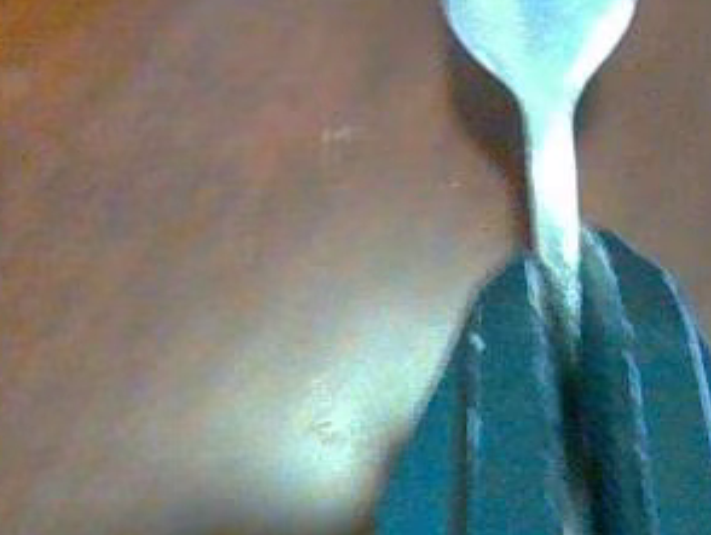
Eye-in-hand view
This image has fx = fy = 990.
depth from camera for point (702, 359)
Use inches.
3.2 in.

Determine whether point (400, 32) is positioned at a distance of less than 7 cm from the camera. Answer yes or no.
No.

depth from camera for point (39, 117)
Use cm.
12.9 cm.

